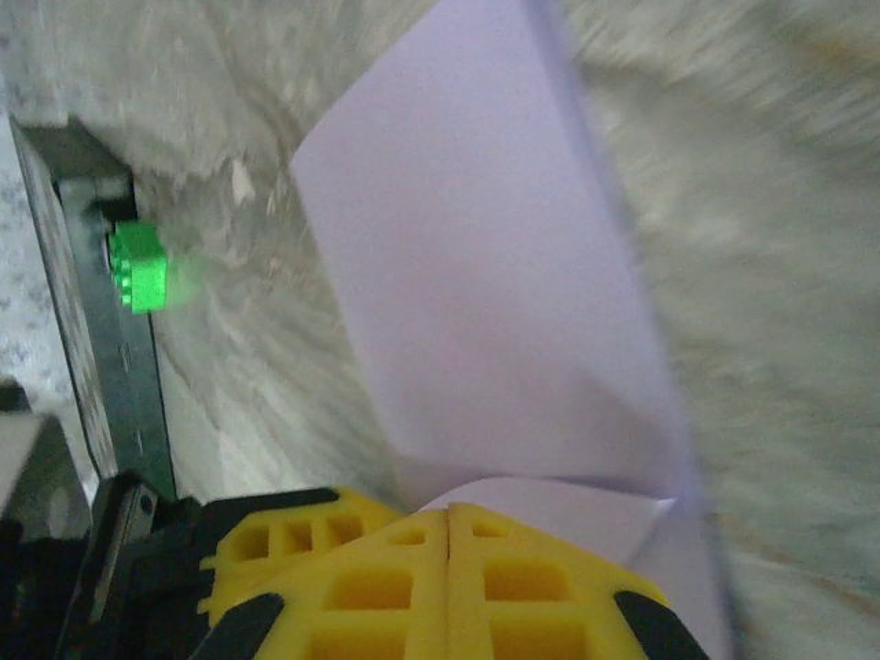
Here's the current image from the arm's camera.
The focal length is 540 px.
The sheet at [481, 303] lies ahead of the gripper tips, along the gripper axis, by 4.5 centimeters.
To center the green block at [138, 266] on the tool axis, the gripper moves 18.1 centimeters to the left and 2.9 centimeters down.
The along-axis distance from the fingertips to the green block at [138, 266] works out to 23.5 centimeters.
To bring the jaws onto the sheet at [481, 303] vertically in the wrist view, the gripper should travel 2.5 centimeters up.
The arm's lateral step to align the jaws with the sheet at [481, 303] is 0.8 centimeters to the right.
